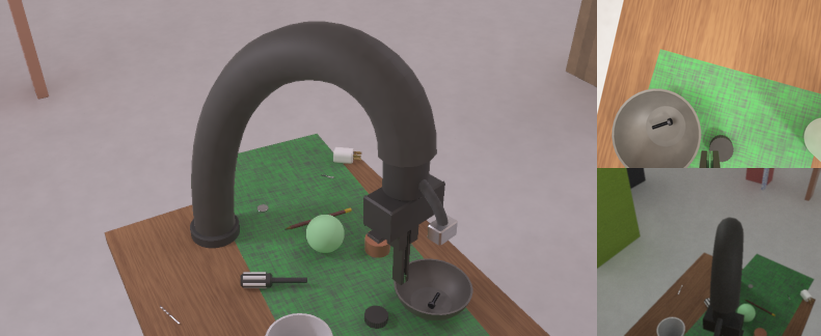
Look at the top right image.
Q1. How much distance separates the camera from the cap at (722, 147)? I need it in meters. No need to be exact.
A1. 0.21 meters

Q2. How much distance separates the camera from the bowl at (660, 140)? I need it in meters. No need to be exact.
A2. 0.22 meters

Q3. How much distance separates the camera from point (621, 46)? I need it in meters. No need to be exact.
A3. 0.23 meters

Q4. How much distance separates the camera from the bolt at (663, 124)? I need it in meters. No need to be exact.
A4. 0.21 meters

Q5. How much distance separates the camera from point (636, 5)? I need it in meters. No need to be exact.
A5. 0.23 meters

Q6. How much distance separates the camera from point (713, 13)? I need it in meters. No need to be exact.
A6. 0.23 meters

